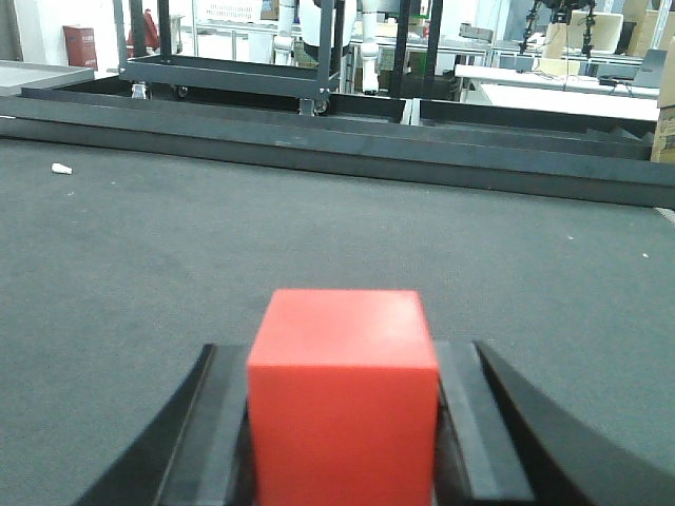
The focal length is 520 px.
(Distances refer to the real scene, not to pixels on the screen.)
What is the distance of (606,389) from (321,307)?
0.44 meters

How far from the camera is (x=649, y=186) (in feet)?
2.85

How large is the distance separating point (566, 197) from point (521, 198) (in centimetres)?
8.3

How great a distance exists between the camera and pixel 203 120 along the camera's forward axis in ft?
3.07

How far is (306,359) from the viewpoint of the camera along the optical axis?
87mm

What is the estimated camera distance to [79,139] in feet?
3.22

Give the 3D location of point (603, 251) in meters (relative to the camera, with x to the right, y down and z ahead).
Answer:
(0.361, 0.021, 0.715)

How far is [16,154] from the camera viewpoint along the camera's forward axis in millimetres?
922

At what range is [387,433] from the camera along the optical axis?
3.61 inches

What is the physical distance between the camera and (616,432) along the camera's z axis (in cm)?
40.8

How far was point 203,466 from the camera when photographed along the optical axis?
0.08m

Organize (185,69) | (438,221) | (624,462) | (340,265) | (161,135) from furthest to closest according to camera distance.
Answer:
(185,69), (161,135), (438,221), (340,265), (624,462)

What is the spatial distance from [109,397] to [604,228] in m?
0.70

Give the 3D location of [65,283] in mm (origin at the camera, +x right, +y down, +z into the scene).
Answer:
(-283, 49, 549)

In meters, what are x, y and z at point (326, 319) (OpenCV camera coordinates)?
(-0.002, 0.016, 0.099)

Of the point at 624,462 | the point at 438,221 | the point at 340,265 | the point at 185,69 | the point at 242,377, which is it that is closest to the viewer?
the point at 624,462

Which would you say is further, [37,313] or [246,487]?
[37,313]

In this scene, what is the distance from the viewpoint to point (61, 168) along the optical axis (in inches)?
33.77

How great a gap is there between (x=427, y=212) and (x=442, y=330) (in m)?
0.31

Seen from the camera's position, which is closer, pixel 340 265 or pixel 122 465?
pixel 122 465

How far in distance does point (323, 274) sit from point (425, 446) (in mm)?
516

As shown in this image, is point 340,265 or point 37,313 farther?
point 340,265

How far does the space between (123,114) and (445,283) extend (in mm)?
672
